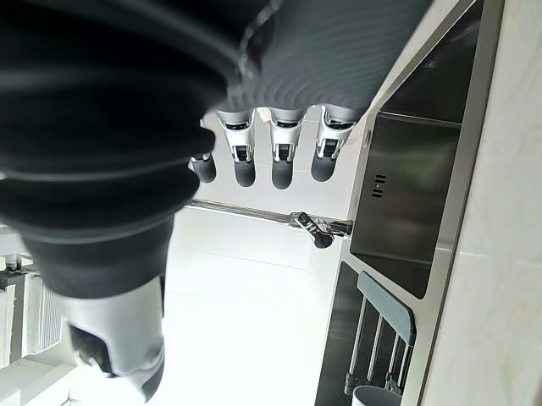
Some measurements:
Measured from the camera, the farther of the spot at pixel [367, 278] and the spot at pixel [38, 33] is the spot at pixel [367, 278].
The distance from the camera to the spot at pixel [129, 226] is 0.050 m.
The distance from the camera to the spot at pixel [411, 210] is 0.499 m.
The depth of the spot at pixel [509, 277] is 0.164 m.
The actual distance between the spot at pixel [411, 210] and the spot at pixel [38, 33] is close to 0.562 m.
